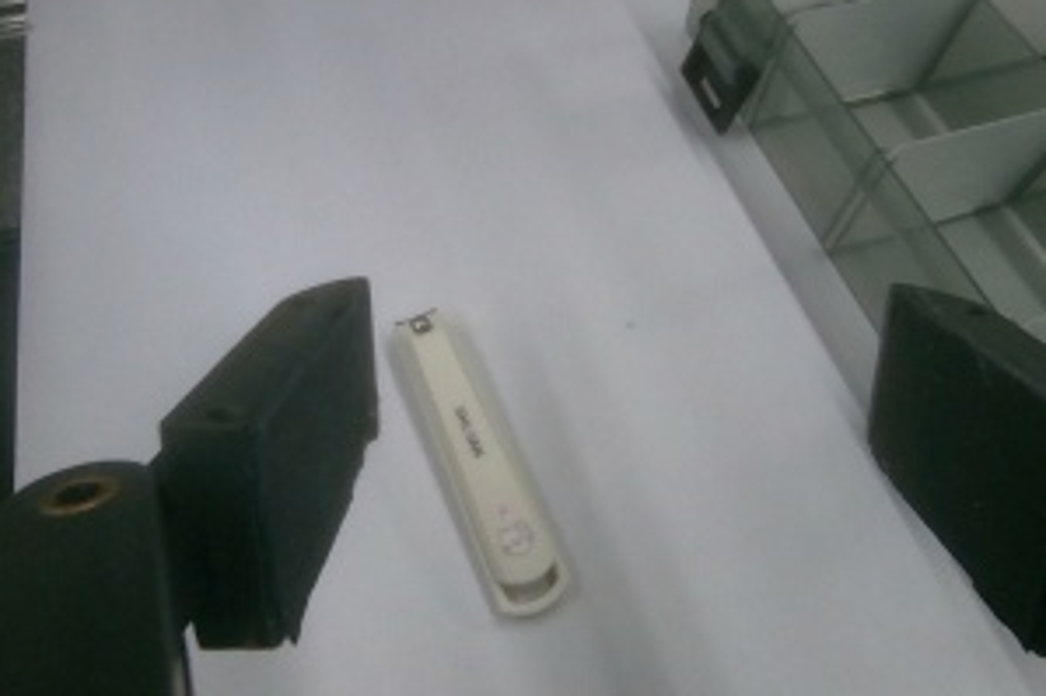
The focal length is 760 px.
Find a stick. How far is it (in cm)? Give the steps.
Location: (481, 463)
Opposite edges: (418, 317), (542, 614)
Size in pixels = sqrt((542 - 418)**2 + (614 - 317)**2) = 322 px
Real size ~ 7.0 cm
Distance from the camera = focal length * real size / size in pixels = 760 * 7.0 / 322 = 16.5 cm
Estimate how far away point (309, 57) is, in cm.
23.9
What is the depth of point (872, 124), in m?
0.24
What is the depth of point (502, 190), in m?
0.22
